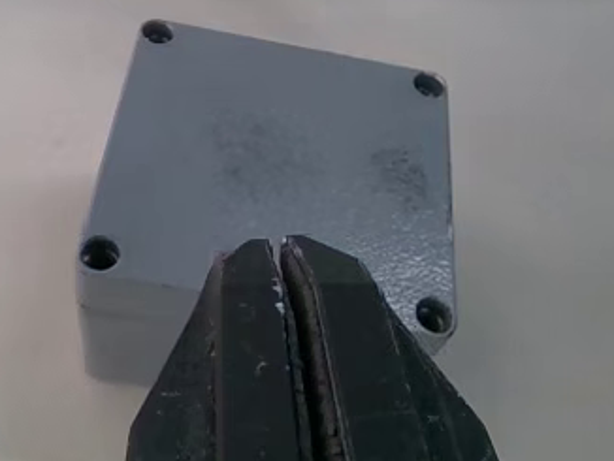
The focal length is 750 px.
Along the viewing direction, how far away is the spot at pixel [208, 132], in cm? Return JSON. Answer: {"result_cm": 16.2}
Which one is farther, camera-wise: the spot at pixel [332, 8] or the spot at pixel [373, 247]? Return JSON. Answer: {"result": "spot at pixel [332, 8]"}
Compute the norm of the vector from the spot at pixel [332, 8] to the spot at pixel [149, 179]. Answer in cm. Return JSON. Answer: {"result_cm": 15.3}
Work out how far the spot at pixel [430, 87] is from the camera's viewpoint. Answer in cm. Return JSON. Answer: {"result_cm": 19.0}
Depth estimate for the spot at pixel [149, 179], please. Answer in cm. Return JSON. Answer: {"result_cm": 15.2}
